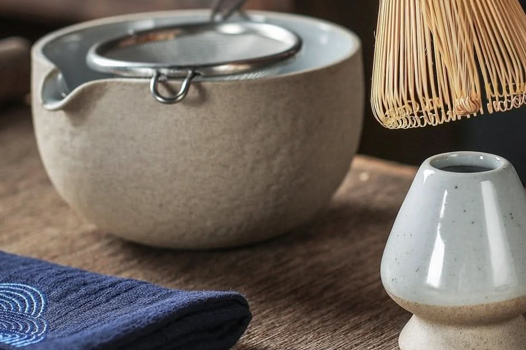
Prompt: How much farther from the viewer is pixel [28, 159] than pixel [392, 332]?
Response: About 6.8 in.

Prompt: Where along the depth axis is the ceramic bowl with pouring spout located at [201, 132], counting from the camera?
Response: About 26.5 in.

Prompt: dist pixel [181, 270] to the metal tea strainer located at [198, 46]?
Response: About 3.7 in.

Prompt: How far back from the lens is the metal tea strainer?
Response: About 29.0 in.

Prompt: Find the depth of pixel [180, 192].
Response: About 26.8 in.

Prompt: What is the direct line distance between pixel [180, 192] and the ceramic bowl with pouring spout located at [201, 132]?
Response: About 1.0 in.

